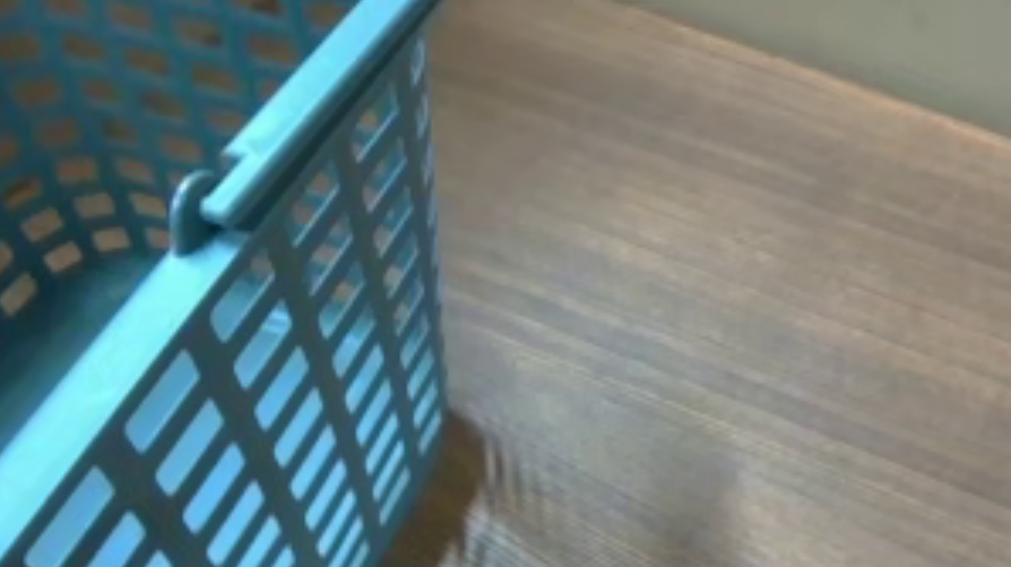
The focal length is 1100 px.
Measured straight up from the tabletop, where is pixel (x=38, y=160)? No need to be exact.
111 mm
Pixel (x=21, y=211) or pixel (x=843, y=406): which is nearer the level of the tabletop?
pixel (x=843, y=406)
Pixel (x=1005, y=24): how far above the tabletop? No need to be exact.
65 mm
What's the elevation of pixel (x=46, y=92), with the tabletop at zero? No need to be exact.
145 mm
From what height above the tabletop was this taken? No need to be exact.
458 mm
